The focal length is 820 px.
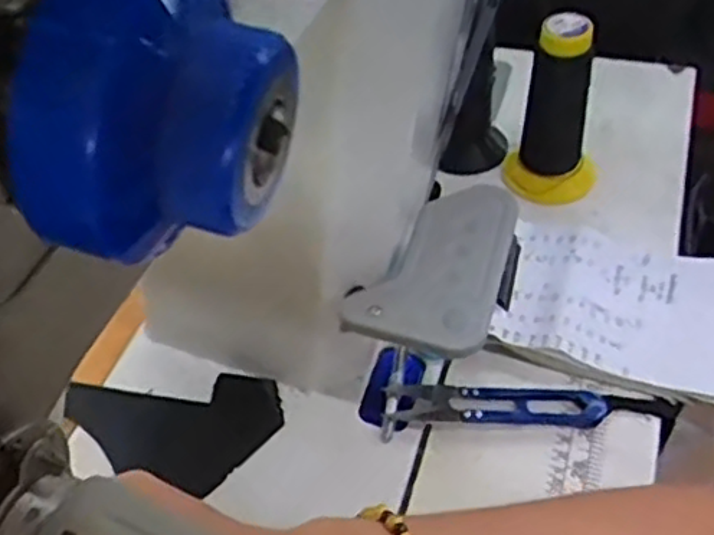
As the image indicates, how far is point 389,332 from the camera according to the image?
0.393 meters

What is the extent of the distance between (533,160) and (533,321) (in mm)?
220

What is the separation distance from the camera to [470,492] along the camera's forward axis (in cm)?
45.7

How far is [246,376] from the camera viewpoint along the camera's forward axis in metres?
0.479

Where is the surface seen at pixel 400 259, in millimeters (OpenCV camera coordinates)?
(22, -4, 422)

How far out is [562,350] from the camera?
491 millimetres

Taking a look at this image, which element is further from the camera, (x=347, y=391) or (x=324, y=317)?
(x=347, y=391)

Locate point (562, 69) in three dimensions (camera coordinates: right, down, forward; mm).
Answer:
(138, -133, 559)

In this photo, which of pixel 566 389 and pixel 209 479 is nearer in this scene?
pixel 209 479

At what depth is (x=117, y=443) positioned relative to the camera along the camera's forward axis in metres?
0.438

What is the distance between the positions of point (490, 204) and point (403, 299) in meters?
0.083

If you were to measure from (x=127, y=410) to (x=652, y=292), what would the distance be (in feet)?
1.099

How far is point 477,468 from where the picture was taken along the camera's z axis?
1.502 ft

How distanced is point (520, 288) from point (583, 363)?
66 mm

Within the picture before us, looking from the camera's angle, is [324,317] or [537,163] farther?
[537,163]

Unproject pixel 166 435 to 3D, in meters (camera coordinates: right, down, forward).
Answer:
(-0.104, 0.092, 0.444)

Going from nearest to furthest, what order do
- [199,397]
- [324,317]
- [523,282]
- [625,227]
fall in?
[324,317], [199,397], [523,282], [625,227]

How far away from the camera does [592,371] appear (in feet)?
1.601

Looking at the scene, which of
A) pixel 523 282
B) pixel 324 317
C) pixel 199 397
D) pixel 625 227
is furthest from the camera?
pixel 625 227

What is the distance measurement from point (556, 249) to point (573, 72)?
0.118m

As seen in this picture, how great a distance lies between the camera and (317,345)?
465 mm

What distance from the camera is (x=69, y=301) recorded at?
0.379 feet
